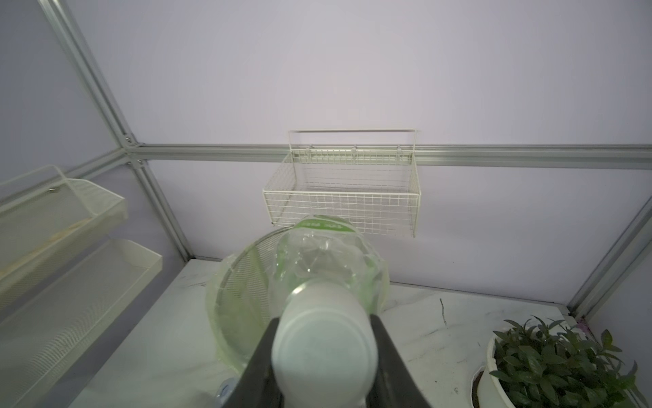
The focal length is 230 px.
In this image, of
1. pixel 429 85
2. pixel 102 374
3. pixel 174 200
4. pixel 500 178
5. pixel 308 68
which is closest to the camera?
pixel 429 85

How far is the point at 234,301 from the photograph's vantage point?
38.8 centimetres

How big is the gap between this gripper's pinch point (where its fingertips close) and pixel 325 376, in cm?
2.9

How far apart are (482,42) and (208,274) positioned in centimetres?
88.0

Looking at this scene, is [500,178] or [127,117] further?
[127,117]

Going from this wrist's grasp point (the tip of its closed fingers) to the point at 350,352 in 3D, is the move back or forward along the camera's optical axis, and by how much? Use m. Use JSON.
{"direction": "back", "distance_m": 0.029}

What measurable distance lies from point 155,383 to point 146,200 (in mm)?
457

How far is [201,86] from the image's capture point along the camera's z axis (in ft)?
1.661

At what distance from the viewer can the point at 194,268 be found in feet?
2.571

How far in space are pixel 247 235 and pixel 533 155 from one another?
0.730 m

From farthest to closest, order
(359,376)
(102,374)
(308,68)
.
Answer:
(102,374) > (308,68) > (359,376)

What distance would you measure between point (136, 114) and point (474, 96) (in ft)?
2.521

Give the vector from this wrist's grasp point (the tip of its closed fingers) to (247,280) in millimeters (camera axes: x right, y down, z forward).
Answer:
(-142, 98, 345)

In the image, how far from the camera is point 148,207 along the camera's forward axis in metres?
0.712

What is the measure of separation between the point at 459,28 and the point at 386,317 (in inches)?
23.30

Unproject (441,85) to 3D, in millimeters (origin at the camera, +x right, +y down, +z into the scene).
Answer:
(210, -183, 401)

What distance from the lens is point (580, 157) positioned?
40.3 centimetres

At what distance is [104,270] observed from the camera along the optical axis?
1.797 ft

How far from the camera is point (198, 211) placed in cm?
73.6

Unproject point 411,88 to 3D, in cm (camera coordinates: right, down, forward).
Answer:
(16.1, -18.4, 41.4)

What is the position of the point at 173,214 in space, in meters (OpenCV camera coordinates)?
(-0.503, 0.053, 0.773)

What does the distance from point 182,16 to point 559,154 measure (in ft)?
2.406

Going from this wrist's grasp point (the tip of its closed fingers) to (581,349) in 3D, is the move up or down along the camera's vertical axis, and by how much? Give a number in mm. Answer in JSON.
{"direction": "down", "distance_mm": 154}

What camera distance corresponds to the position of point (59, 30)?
0.482 m

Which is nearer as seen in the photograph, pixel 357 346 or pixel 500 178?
pixel 357 346

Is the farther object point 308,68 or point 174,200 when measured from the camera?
point 174,200

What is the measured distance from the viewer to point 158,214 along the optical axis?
74.1 centimetres
